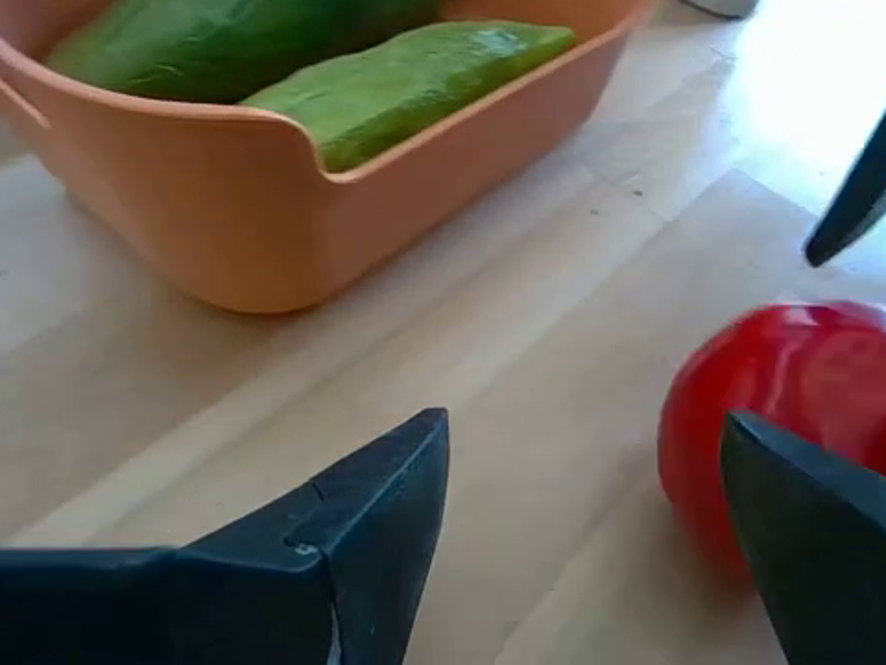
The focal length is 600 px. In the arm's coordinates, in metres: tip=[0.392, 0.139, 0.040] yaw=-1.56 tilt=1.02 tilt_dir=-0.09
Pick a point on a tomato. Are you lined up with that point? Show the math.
Tomato: pixel (838, 368)
Spot straight below the gripper: (538, 536)
Gap right in the picture ≈ 0.048 m
Gap up in the picture ≈ 0.013 m
Picture right, in the arm's axes = (cos(yaw), sin(yaw)) = (cos(-1.56), sin(-1.56)) = (0.011, -1.000)
Picture up, in the arm's axes = (-sin(yaw), cos(yaw)) = (1.000, 0.011)
Move = gap right * picture right + gap up * picture up = 0.048 * (0.011, -1.000) + 0.013 * (1.000, 0.011) = (0.014, -0.048) m
Target = tip + move = (0.392, 0.139) + (0.014, -0.048) = (0.406, 0.091) m
Distance to move = sqrt(0.014^2 + (-0.048)^2) = 0.050 m
Lined up (within 0.02 m)? 0.050 >= 0.02, so no
